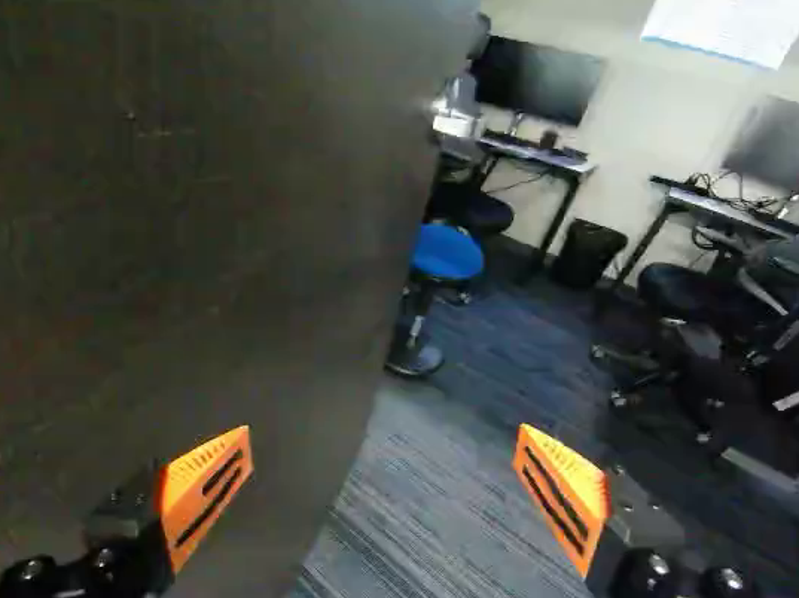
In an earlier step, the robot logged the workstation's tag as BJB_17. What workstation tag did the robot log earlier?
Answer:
BJB_17
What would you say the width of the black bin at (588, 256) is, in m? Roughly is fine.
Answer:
0.3m.
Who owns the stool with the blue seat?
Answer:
I can't tell from the photo who owns the stool.
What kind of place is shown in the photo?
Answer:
It looks like an office or computer room with desks, monitors and a carpeted floor.
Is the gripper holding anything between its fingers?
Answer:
No, there is nothing held between the gripper's fingers.
